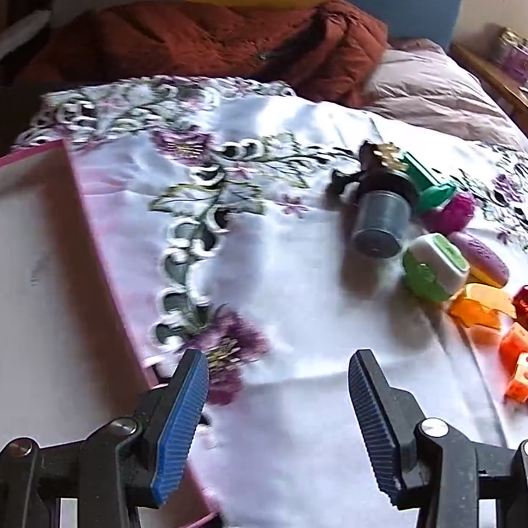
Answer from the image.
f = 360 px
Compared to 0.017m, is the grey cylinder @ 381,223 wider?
Yes.

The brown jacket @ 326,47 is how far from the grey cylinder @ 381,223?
49.5cm.

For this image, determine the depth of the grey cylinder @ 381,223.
26.3cm.

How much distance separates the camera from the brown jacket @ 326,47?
59.0cm.

